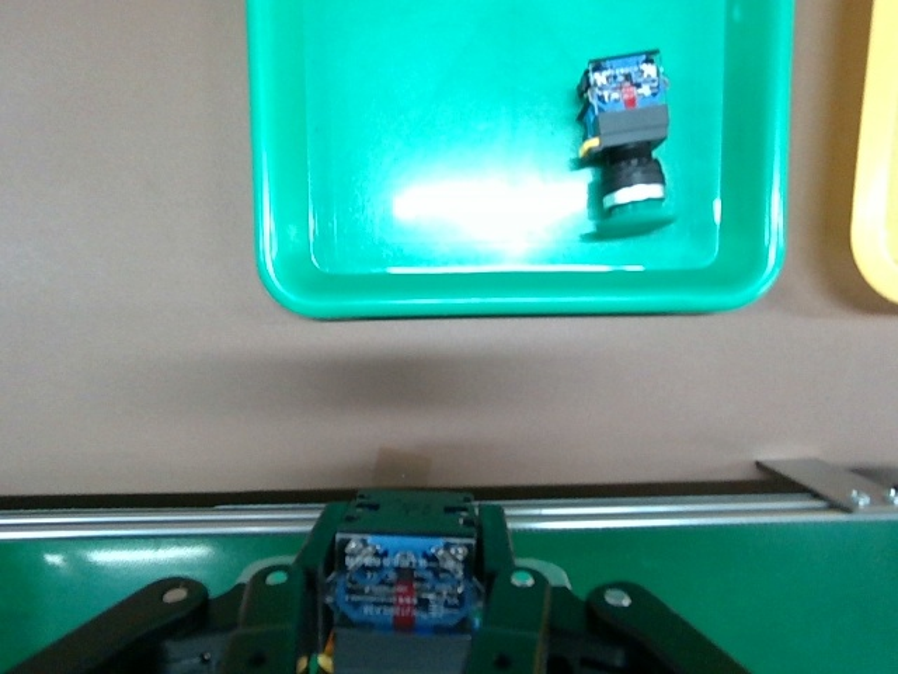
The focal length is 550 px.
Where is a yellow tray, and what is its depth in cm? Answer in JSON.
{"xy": [874, 223], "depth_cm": 24.8}
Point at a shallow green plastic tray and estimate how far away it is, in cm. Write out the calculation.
Pixel: (423, 193)
Endpoints: (254, 159), (786, 159)
Span in the image = 786 - 254 = 532 px
True span ≈ 25.0 cm
Depth = focal length * true span / span in the image = 550 * 25.0 / 532 = 25.8 cm
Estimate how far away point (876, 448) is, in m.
0.288
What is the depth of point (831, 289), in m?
0.280
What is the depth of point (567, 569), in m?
0.222
